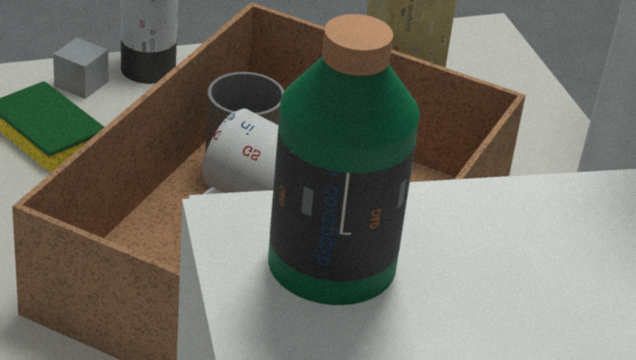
Say which is nearer to the lens: the sponge @ x=46, y=124 or the bottle @ x=343, y=169. That would be the bottle.
Q: distance between the bottle @ x=343, y=169 and the sponge @ x=46, y=124? No need to be exact. Around 0.9m, point to point.
depth from camera for the point at x=124, y=157
No need to be exact. Depth: 1.3m.
